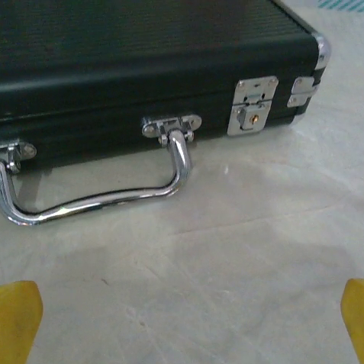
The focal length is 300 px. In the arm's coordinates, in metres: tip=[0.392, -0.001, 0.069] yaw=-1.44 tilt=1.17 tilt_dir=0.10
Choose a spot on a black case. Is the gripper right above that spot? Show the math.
Black case: pixel (100, 61)
Going straight down, the gripper lands at: (182, 341)
Offset right in the picture ≈ -0.045 m
Offset up in the picture ≈ 0.112 m
Picture right, in the arm's axes = (cos(yaw), sin(yaw)) = (cos(-1.44), sin(-1.44)) = (0.130, -0.991)
Picture up, in the arm's axes = (-sin(yaw), cos(yaw)) = (0.991, 0.130)
Move = offset right · picture right + offset up · picture up = -0.045 · (0.130, -0.991) + 0.112 · (0.991, 0.130) = (0.105, 0.059) m
New position = tip + move = (0.392, -0.001) + (0.105, 0.059) = (0.497, 0.058) m
Distance to move = √(0.105² + 0.059²) = 0.120 m
Lined up (within 0.02 m)? 0.120 ≥ 0.02, so no
